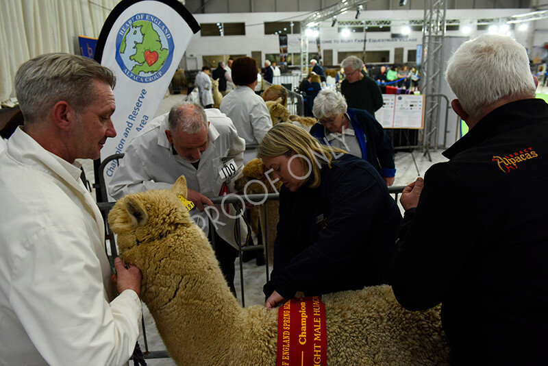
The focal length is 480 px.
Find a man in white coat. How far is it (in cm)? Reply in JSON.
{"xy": [194, 160], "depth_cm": 279.3}
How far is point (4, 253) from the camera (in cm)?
144.3
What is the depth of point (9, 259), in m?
1.434
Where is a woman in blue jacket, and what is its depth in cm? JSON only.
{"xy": [325, 218], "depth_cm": 216.5}
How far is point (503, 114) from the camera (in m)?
1.557
